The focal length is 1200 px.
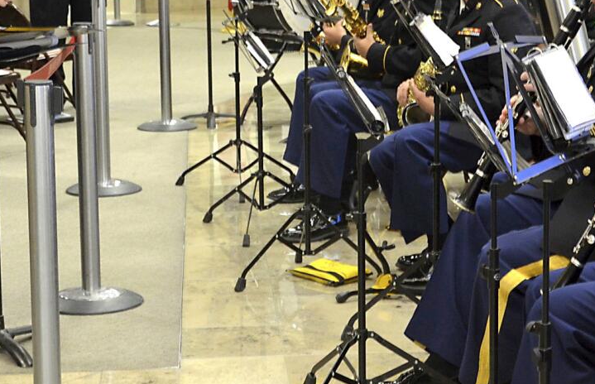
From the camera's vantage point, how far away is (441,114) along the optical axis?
468cm

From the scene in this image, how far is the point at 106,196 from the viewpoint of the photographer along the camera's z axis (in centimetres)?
638

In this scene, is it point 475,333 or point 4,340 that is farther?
point 4,340

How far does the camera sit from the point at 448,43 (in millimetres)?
3700

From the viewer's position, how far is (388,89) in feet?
18.8

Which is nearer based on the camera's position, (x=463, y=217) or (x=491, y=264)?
(x=491, y=264)

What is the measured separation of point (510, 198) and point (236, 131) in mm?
3323

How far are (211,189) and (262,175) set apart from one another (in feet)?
2.11

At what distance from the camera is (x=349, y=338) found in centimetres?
376

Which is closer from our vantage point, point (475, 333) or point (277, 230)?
point (475, 333)

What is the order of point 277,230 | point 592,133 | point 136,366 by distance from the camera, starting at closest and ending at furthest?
1. point 592,133
2. point 136,366
3. point 277,230

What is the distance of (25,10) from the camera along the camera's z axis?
12639 millimetres

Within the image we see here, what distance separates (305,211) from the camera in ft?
16.7

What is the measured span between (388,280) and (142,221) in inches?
62.6

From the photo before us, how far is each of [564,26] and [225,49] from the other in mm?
8790

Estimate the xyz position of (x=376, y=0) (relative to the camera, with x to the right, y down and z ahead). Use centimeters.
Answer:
(39, -95, 589)

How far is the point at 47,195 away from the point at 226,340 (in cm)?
139

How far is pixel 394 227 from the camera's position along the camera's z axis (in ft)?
16.3

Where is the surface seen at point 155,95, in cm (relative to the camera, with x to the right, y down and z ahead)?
(-109, -74, 932)

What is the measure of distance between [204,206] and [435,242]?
2183 millimetres

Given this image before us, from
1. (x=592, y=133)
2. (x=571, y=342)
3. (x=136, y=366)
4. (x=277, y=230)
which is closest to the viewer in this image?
(x=571, y=342)

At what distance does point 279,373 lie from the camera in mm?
4028

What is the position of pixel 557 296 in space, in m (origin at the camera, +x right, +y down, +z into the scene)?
(0.63, 0.25, 2.89)
